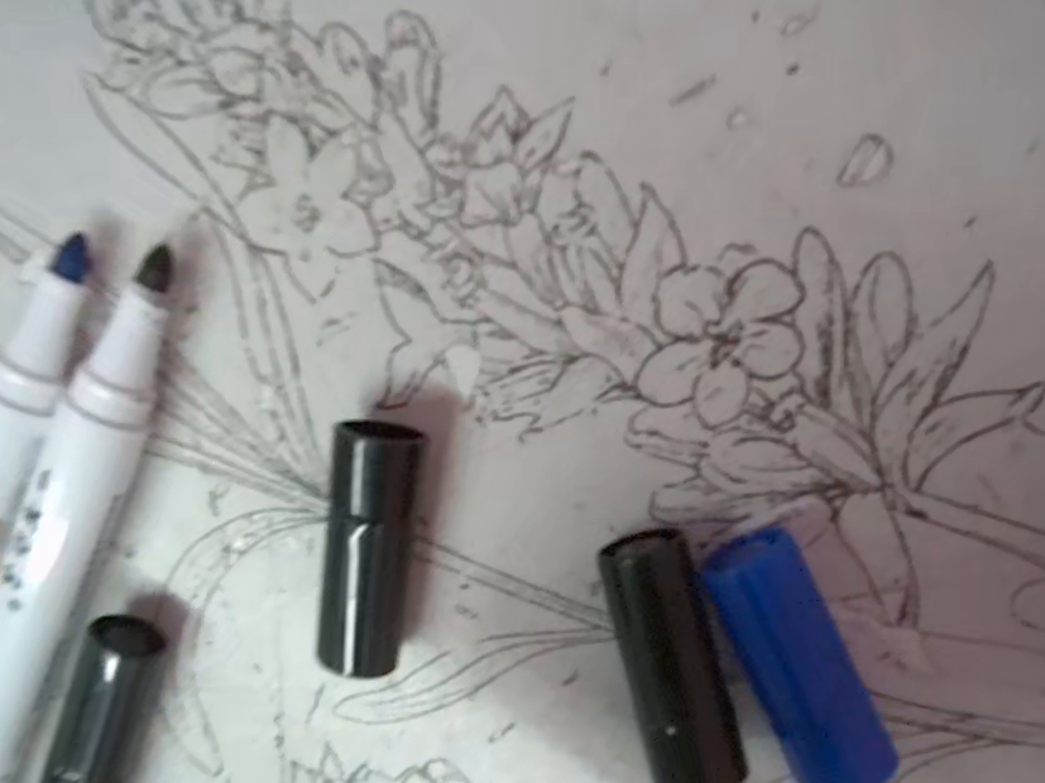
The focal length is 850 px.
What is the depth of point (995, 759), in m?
0.122
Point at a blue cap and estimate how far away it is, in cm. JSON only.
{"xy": [771, 606], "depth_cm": 11.2}
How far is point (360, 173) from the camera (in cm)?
12.2
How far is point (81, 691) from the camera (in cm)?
13.5
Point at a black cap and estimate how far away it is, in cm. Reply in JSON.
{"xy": [645, 565], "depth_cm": 11.4}
